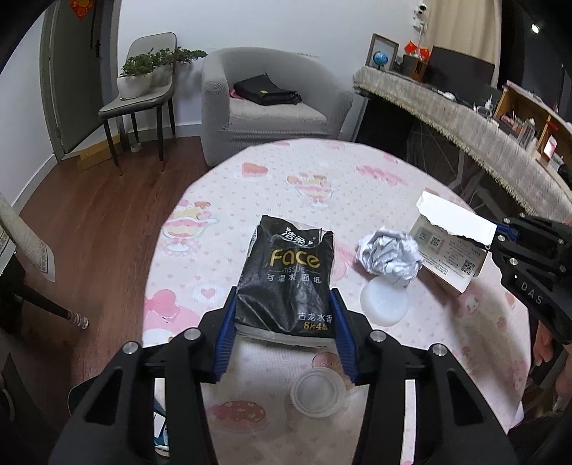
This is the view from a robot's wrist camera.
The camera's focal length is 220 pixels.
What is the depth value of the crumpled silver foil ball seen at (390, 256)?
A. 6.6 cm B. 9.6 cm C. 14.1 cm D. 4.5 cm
C
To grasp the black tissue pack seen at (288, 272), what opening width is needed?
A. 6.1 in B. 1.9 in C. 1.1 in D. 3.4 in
B
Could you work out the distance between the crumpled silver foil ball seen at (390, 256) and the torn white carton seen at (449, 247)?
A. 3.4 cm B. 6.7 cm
B
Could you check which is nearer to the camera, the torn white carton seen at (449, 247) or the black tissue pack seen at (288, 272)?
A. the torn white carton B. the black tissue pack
B
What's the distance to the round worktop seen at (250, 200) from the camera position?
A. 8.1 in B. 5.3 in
A
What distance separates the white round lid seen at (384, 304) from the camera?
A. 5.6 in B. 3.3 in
A
